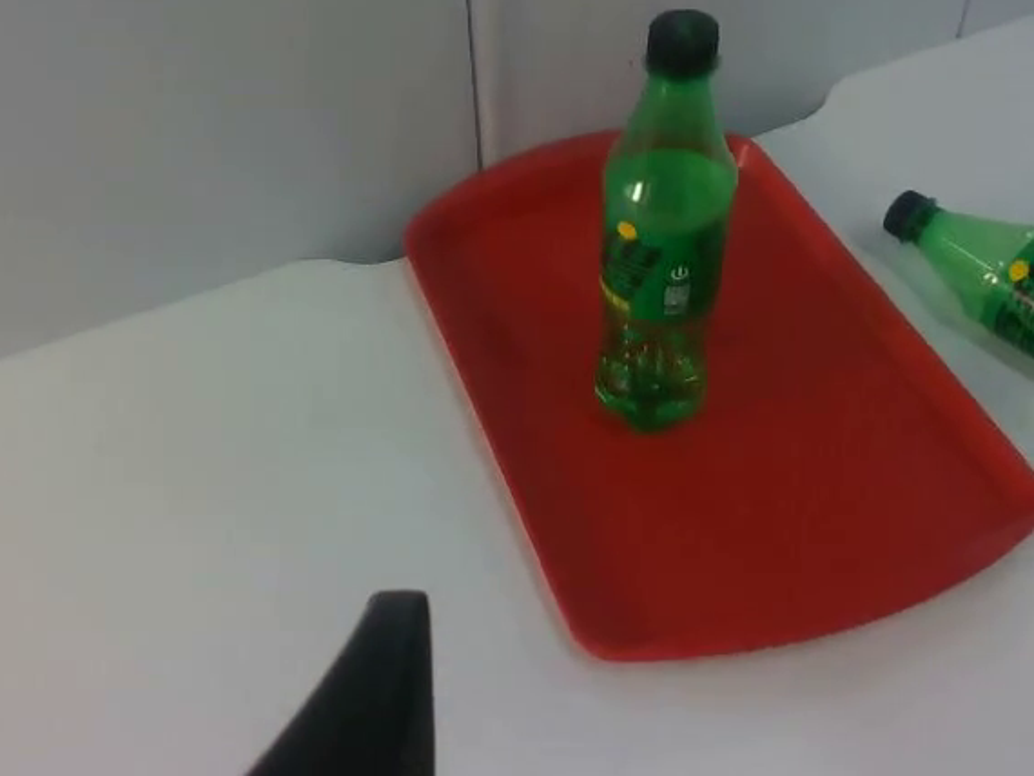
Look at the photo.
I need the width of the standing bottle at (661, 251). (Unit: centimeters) 5.6 centimeters
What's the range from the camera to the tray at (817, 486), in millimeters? 590 millimeters
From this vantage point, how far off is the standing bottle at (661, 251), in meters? 0.511 meters
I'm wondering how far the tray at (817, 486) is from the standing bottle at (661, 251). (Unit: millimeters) 171 millimeters
